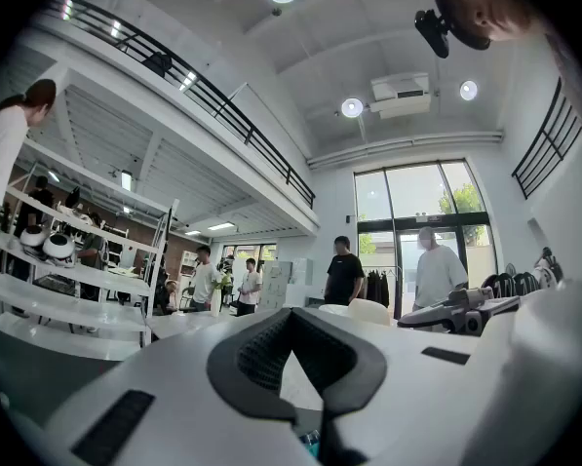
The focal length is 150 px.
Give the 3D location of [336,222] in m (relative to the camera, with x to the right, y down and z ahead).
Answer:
(1.194, -0.271, 3.758)

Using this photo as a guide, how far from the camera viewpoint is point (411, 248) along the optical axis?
2860 millimetres

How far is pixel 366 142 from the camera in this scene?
362.3cm

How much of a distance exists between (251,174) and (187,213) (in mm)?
3141

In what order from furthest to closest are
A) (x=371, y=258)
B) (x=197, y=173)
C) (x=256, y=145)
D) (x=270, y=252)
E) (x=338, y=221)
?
(x=270, y=252)
(x=338, y=221)
(x=371, y=258)
(x=256, y=145)
(x=197, y=173)

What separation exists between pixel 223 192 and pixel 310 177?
2830mm

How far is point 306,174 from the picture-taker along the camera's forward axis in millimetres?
4385

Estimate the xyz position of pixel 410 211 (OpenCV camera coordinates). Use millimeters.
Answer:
(2961, -562, 3068)

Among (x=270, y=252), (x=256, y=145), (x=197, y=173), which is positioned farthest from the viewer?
(x=270, y=252)

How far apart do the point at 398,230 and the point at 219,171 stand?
3843mm

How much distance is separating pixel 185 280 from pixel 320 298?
5.112 metres

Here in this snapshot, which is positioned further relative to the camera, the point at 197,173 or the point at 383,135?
the point at 383,135

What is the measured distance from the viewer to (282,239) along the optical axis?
4.484m

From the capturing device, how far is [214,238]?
610.4 centimetres

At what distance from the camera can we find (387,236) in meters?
3.230

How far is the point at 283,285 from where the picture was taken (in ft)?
11.601

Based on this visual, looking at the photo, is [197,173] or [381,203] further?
[381,203]

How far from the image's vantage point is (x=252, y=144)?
2.403 m

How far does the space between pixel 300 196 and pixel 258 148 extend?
66.12 inches

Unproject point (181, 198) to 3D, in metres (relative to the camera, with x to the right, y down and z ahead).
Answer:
(-2.677, -0.871, 3.102)

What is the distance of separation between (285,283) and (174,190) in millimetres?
3422

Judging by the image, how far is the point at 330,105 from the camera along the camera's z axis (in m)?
3.270
